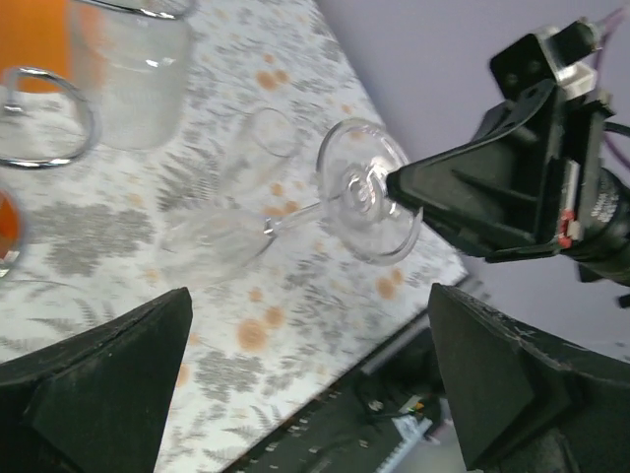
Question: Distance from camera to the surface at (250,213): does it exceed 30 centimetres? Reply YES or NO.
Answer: YES

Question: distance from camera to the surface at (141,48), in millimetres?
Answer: ~229 millimetres

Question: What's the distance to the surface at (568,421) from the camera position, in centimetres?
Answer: ~6.6 centimetres

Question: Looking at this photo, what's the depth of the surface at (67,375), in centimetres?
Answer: ~7.5 centimetres

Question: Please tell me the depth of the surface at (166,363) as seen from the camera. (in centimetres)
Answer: ~12.3 centimetres

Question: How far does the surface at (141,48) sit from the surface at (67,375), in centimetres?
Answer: ~20.5 centimetres

